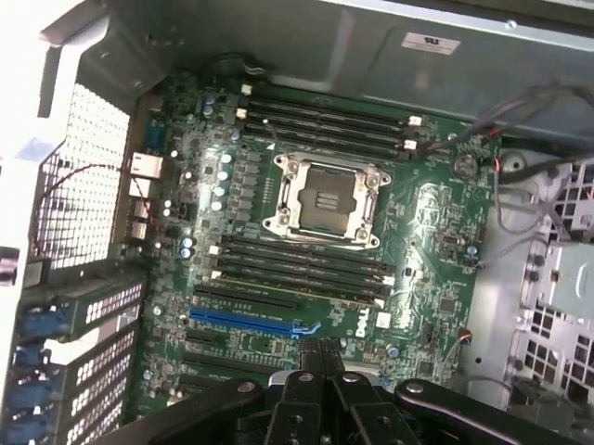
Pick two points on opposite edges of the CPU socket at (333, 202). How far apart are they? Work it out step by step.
Actual size ≈ 8.3 cm
Edges: (280, 194), (375, 210)
Apparent size = √((375 − 280)² + (210 − 194)²) = 96 px
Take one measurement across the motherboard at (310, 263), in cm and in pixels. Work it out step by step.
Actual size ≈ 29.9 cm
Edges: (135, 243), (474, 282)
Apparent size = √((474 − 135)² + (282 − 243)²) = 341 px
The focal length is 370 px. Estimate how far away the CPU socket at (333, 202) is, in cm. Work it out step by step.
Depth = focal length × actual size / apparent size = 370 × 8.3 / 96 = 32.0 cm
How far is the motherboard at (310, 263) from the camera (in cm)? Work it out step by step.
Depth = focal length × actual size / apparent size = 370 × 29.9 / 341 = 32.4 cm
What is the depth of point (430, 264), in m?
0.32
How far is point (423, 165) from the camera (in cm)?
32.1
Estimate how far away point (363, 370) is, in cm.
31.8
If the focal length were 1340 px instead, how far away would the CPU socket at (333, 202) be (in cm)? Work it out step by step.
Depth = focal length × actual size / apparent size = 1340 × 8.3 / 96 = 115.9 cm
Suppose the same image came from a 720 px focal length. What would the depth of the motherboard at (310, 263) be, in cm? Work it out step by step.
Depth = focal length × actual size / apparent size = 720 × 29.9 / 341 = 63.1 cm
